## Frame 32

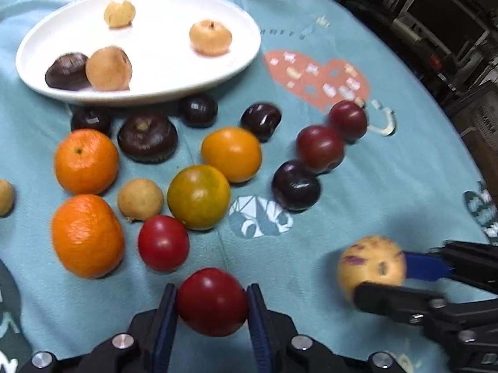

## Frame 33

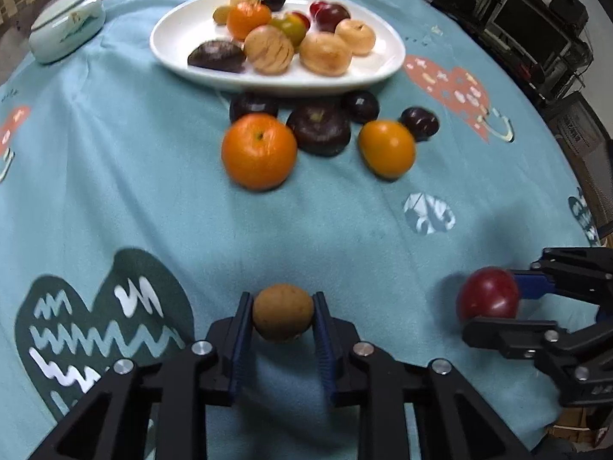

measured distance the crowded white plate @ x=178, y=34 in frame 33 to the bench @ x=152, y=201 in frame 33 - 200 millimeters
